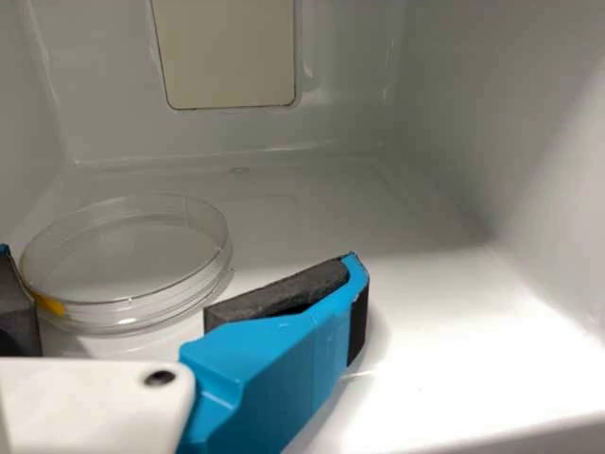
What's the distance from my viewpoint to the incubator seen at [474, 133] (cm)? A rough figure will do. Answer in JSON.

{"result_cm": 24}

What's the distance from my viewpoint to the spot at pixel [358, 372] (cm)? A rough figure will do. Answer in JSON.

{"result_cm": 15}

What's the distance from my viewpoint to the spot at pixel [592, 45] (cm)? A rough figure will do. Answer in JSON.

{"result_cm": 16}

What's the distance from my viewpoint to the spot at pixel [348, 86] (cm)? A rough figure will do. Answer in JSON.

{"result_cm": 31}

What's the distance from my viewpoint to the spot at pixel [404, 251] (cm)? A rough figure will do. Answer in JSON.

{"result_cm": 21}

What's the distance from my viewpoint to the spot at pixel [521, 111] (cm)? A rough figure will do. Answer in JSON.

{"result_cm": 20}

